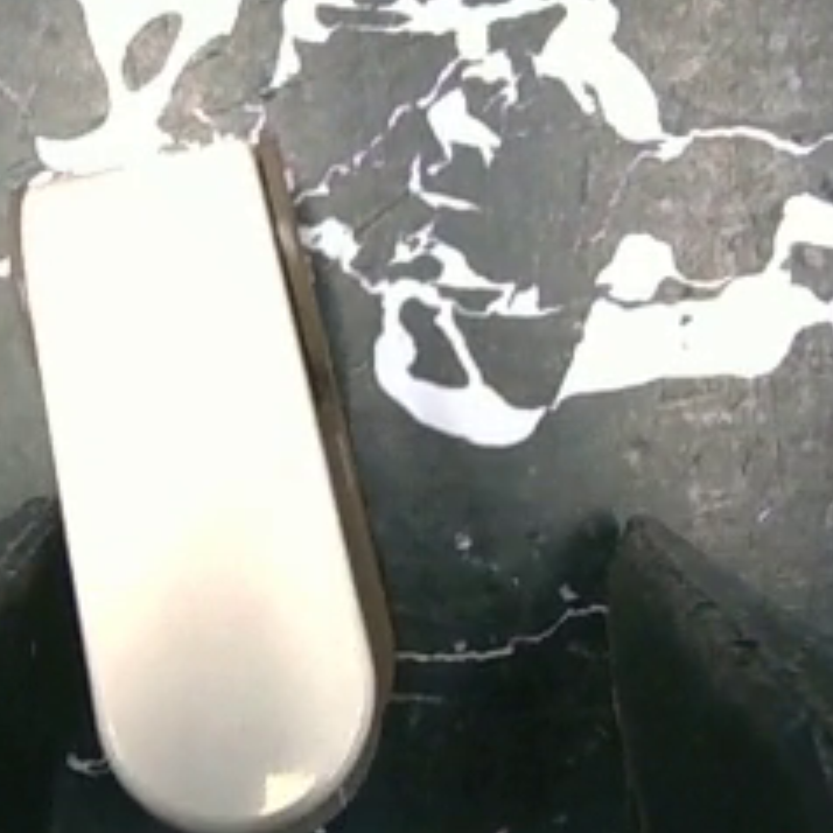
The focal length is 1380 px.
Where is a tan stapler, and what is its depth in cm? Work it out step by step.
Position in the image: (218, 526)
Edge pixels: (68, 530), (353, 472)
Span in the image = sqrt((353 - 68)^2 + (530 - 472)^2) = 291 px
Actual span ≈ 2.3 cm
Depth = focal length * actual span / span in the image = 1380 * 2.3 / 291 = 10.9 cm
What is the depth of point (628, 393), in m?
0.153
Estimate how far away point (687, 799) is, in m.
0.117
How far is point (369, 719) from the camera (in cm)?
10.4
